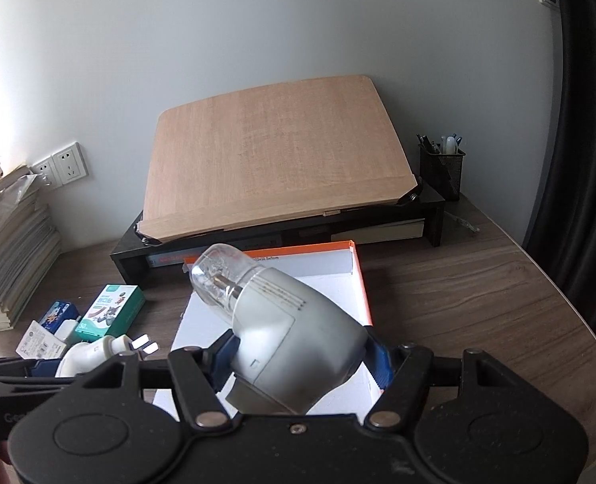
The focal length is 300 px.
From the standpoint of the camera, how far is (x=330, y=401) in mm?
240

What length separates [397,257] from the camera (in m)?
0.405

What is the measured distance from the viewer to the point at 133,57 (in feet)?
1.367

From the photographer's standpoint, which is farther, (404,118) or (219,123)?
(404,118)

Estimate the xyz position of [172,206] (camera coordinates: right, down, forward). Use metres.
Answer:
(-0.179, -0.053, 0.396)

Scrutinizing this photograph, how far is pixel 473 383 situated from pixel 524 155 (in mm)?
762

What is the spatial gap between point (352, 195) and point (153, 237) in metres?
0.264

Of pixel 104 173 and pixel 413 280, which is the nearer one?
pixel 413 280

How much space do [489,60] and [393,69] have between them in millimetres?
237

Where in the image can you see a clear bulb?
(292, 325)

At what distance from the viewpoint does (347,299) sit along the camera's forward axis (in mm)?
347

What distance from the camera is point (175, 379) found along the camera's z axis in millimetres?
70

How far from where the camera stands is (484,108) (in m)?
0.503

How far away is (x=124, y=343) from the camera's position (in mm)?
158

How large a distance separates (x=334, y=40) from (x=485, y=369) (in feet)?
1.779

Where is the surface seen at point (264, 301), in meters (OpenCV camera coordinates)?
(-0.013, 0.023, 0.112)

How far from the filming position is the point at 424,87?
48.6 centimetres

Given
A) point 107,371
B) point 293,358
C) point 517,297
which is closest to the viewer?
point 107,371
